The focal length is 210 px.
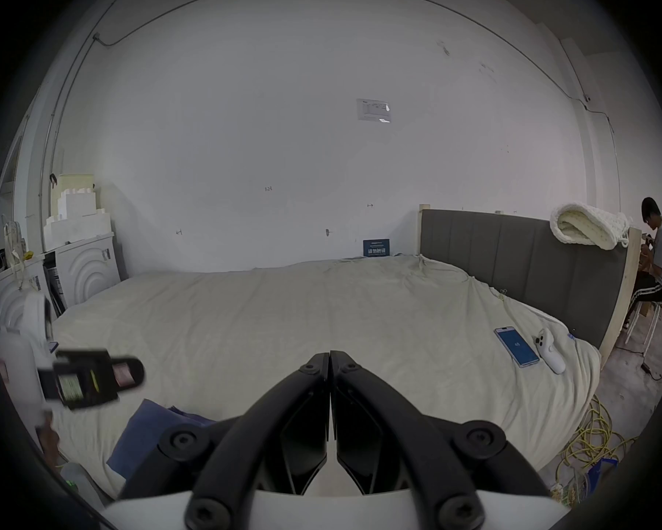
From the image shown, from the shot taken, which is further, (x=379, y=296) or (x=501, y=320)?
(x=379, y=296)

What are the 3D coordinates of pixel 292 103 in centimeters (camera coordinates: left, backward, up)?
(24.1, -101.6, 99.0)

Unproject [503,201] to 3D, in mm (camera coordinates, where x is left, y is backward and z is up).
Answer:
(-1469, -1322, 538)

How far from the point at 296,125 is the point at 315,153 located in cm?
21.4

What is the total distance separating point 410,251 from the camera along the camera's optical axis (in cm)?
134.8

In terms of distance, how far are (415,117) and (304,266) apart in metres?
1.232

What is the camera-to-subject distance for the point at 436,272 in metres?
0.873

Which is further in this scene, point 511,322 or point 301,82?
point 301,82

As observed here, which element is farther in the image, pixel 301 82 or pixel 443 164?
pixel 443 164

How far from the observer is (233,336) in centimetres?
51.3

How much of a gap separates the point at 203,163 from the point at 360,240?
1121 millimetres

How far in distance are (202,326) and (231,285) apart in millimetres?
381

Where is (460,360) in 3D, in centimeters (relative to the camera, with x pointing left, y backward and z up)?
(-28.8, -37.8, -21.4)

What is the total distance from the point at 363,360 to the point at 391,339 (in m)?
0.102

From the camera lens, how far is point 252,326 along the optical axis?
56.7cm

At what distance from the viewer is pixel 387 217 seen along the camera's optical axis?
1273 millimetres

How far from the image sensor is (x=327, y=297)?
74.8 centimetres

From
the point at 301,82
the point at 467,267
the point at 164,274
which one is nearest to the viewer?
the point at 467,267

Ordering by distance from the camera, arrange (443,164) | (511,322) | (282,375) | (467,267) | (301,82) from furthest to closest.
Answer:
(443,164) > (301,82) > (467,267) > (511,322) > (282,375)

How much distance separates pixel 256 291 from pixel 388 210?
0.920 meters

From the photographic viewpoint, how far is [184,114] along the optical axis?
3.034ft

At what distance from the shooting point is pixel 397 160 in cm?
118.3

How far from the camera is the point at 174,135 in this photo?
95.7 centimetres
